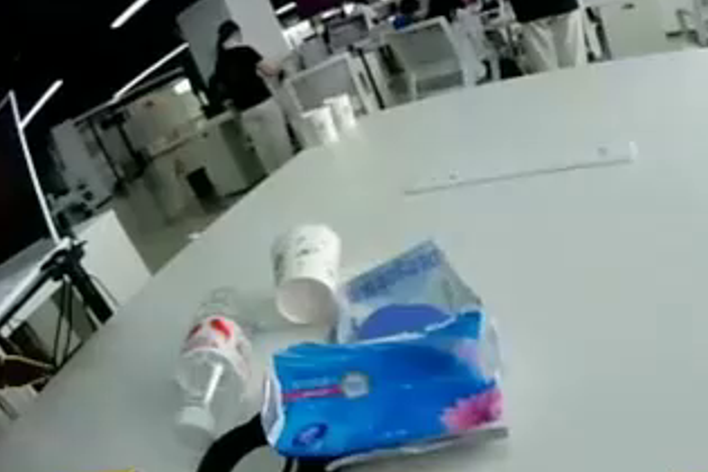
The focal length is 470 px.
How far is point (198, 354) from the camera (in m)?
0.352
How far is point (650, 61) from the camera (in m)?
0.810
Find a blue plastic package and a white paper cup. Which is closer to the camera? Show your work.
Blue plastic package: at (371, 392), depth ≈ 27.7 cm
White paper cup: at (306, 255), depth ≈ 42.8 cm
Comparison: 27.7 < 42.8
Closer: blue plastic package
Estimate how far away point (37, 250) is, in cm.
55.7
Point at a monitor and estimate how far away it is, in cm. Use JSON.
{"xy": [1, 198], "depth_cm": 56.2}
